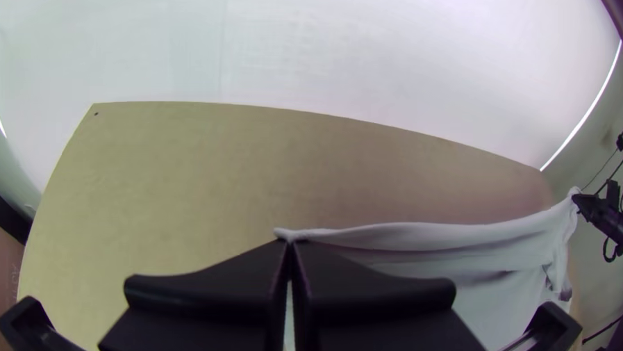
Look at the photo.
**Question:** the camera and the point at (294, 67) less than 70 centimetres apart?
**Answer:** Yes.

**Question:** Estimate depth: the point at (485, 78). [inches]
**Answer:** 13 inches.

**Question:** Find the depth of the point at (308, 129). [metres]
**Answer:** 0.30 metres.

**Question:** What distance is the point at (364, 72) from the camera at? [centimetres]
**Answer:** 31 centimetres.

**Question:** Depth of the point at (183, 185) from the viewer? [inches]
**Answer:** 8 inches.

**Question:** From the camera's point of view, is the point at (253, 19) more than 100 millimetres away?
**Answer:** Yes.

